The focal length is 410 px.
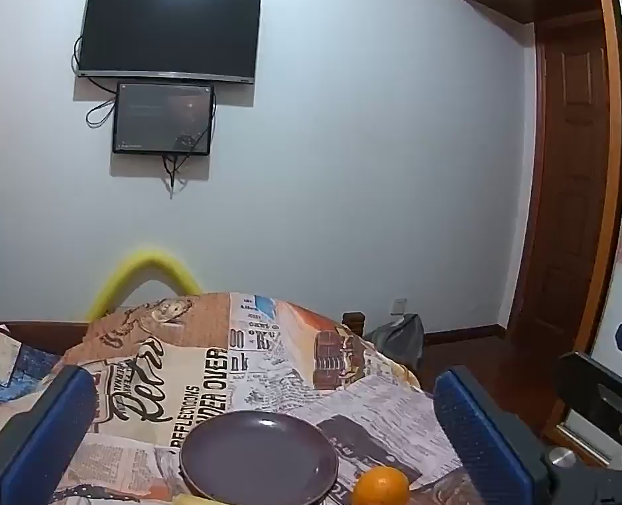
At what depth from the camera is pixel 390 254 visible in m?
2.051

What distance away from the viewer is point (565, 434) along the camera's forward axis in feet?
4.113

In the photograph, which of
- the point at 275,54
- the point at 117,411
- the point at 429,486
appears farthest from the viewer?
the point at 275,54

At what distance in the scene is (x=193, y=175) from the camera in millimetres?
1618

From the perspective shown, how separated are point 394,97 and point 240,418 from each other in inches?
68.35

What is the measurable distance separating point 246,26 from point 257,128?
17.48 inches

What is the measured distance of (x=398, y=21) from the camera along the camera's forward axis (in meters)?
1.786

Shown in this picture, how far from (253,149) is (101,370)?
1.270m

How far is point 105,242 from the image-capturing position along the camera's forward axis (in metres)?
1.539

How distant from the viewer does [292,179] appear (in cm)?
177.3

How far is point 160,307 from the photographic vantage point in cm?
89.1

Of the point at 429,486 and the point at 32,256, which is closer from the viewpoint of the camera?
the point at 429,486

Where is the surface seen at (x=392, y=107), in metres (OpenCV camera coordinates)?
(0.405, -0.702, 1.871)

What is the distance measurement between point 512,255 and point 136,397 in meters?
2.400

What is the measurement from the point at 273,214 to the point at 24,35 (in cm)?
137.8

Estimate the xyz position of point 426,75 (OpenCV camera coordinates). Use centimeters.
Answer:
(61.2, -90.0, 190.4)

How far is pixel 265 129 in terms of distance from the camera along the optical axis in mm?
1682

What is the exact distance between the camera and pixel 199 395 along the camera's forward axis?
0.634 metres

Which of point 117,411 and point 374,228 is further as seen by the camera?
point 374,228

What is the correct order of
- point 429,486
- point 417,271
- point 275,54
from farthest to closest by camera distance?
1. point 417,271
2. point 275,54
3. point 429,486

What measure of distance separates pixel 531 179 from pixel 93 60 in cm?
239.6

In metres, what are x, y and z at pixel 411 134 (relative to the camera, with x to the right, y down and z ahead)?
(0.510, -0.584, 1.943)
